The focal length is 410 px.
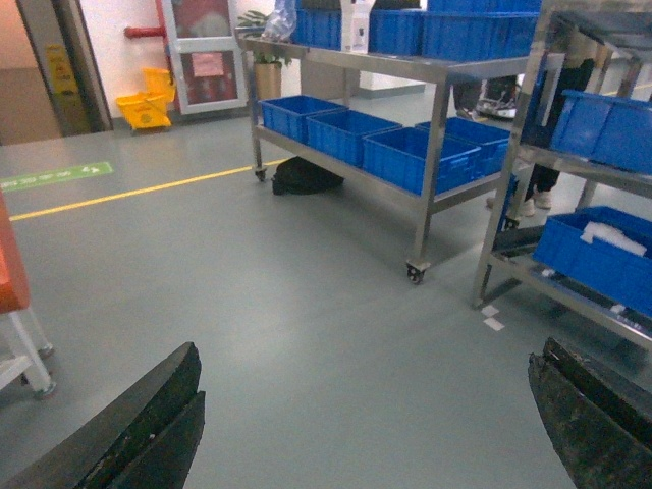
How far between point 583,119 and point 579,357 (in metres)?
1.355

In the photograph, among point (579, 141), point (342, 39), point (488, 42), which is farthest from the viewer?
point (342, 39)

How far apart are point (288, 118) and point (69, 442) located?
235.6 centimetres

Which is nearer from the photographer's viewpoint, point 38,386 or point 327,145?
point 38,386

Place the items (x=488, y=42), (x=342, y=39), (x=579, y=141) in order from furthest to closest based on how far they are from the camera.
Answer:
(x=342, y=39), (x=488, y=42), (x=579, y=141)

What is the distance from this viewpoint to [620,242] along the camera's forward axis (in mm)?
1278

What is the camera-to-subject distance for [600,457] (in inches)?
3.22

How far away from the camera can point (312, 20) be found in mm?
2041

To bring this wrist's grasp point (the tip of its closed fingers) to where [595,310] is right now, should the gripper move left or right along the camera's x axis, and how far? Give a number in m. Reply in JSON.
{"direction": "right", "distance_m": 0.793}

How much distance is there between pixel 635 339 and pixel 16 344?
5.811 ft

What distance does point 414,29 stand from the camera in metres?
1.704

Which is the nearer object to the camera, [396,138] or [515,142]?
[515,142]

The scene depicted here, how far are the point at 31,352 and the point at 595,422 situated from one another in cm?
149.0

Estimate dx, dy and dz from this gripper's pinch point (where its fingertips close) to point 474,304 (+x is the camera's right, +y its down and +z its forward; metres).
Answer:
(0.554, 0.172, 1.562)

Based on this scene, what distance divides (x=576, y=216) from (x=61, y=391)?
1882 millimetres

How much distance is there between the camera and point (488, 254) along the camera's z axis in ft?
4.966

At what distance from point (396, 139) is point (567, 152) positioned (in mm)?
910

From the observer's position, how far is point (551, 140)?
4.169ft

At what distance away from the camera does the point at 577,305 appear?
1296 millimetres

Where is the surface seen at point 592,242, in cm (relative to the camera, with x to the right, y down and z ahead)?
(83.3, -4.2, 132.5)

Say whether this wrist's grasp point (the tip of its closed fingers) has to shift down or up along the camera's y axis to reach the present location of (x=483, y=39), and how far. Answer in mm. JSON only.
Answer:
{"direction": "up", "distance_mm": 818}

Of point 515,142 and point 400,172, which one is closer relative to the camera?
point 515,142

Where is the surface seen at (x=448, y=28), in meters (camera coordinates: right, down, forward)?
(0.444, -0.891, 1.595)

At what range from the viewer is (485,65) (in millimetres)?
1451

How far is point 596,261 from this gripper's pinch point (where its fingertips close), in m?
1.486

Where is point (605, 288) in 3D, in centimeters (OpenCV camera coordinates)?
(87.2, 10.6, 131.9)

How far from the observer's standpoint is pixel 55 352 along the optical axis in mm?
1427
